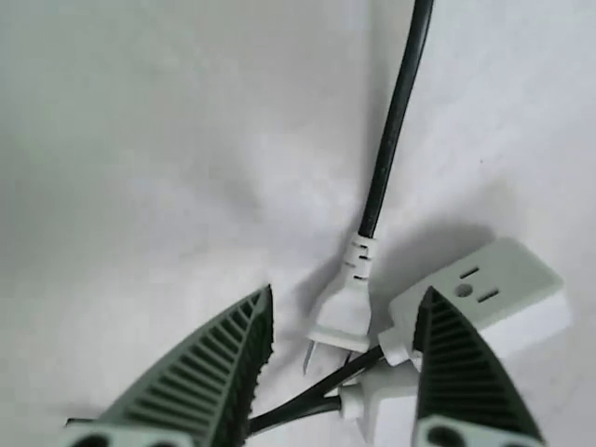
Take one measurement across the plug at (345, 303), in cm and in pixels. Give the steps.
Real size ≈ 1.8 cm
Opposite edges: (317, 301), (370, 306)
Size in the image = √((370 - 317)² + (306 - 301)²) = 53 px
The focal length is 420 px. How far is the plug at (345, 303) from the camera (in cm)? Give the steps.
Distance from the camera = focal length × real size / size in the image = 420 × 1.8 / 53 = 14.3 cm
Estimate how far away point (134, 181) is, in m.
0.136
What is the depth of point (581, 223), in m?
0.146
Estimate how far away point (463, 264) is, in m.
0.140
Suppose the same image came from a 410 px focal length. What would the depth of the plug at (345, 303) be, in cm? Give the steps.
Distance from the camera = focal length × real size / size in the image = 410 × 1.8 / 53 = 13.9 cm
